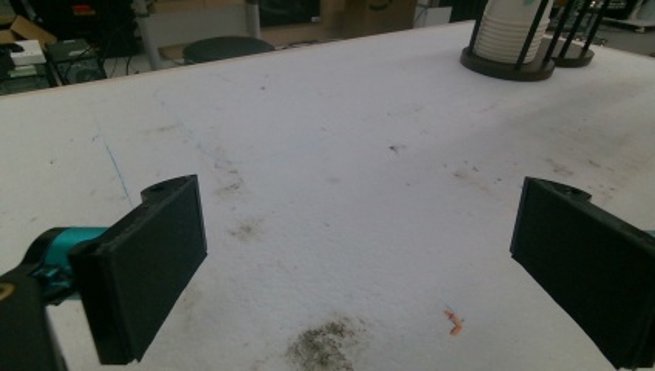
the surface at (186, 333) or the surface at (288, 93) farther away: surface at (288, 93)
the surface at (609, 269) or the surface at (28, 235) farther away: surface at (28, 235)
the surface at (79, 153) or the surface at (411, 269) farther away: surface at (79, 153)
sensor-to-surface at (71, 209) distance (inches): 7
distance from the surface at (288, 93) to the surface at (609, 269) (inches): 12
